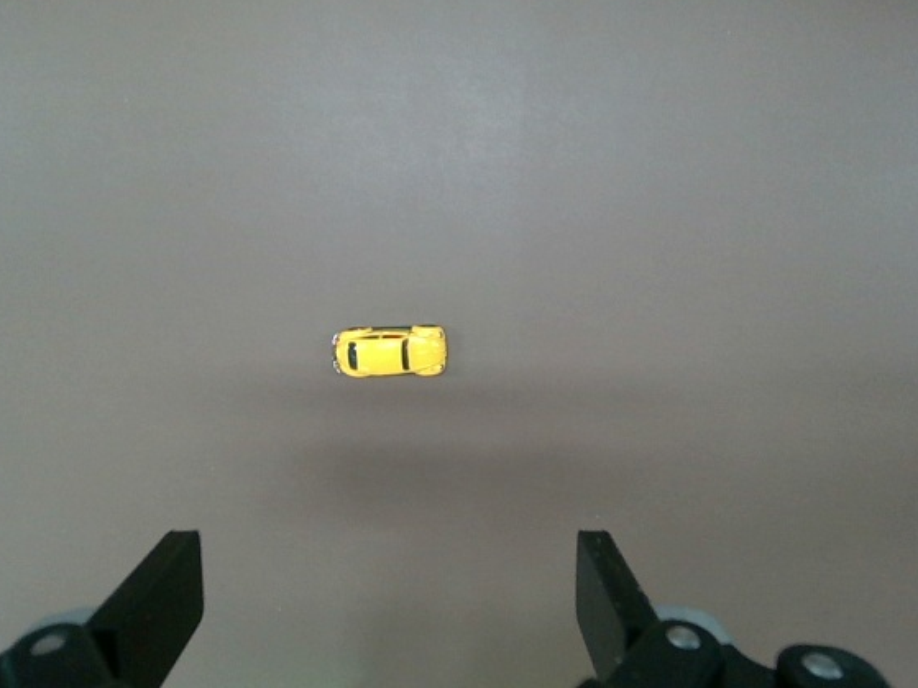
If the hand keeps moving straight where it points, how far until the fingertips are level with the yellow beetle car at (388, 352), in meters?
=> The yellow beetle car at (388, 352): 0.427 m.
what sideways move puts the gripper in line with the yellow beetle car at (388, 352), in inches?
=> Best guess: 1.2 in to the left.
